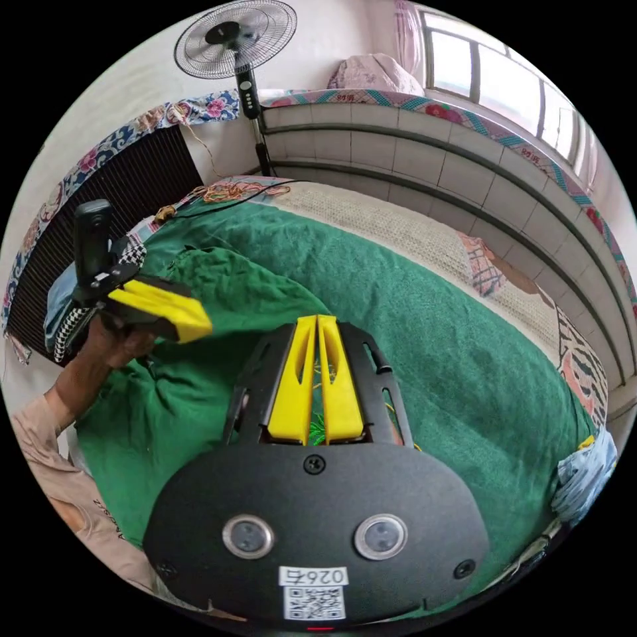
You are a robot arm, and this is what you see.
farther of the surface at 189,180 and the surface at 421,361 - The surface at 189,180.
nearest pick (the surface at 237,215, the surface at 458,407) - The surface at 458,407.
the surface at 388,172 camera depth - 89 centimetres.
farther from viewpoint the surface at 359,187 vs the surface at 393,302 - The surface at 359,187.
